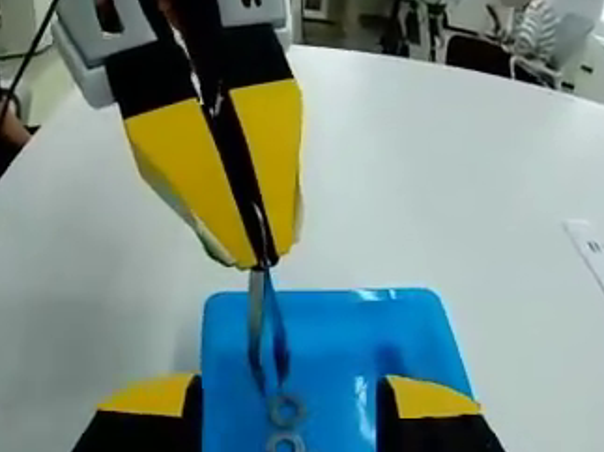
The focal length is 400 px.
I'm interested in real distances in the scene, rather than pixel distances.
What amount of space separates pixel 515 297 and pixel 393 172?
0.559 ft

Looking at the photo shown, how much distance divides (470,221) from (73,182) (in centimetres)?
36.2

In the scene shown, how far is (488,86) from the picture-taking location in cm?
63.3

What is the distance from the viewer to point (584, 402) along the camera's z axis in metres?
0.205

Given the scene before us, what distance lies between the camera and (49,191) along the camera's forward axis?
0.299m

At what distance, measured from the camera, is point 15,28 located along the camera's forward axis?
228.0 centimetres

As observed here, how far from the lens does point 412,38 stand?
2.034 meters

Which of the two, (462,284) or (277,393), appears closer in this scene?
(277,393)

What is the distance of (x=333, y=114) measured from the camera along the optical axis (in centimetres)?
45.5

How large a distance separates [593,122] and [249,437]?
0.818 metres

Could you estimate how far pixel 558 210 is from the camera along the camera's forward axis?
37.0 cm

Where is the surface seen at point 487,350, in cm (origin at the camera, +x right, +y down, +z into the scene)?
(12.5, 8.6, 23.8)

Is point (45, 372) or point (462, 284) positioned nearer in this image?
point (45, 372)

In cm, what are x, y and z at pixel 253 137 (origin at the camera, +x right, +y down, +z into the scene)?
(-1.3, -2.3, 10.0)

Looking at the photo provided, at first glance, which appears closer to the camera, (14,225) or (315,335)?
(315,335)

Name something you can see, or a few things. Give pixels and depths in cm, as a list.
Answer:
- blue container (414, 353): 21.0 cm
- tweezers (257, 327): 11.7 cm

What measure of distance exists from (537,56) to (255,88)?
2147mm

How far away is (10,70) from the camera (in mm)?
2205
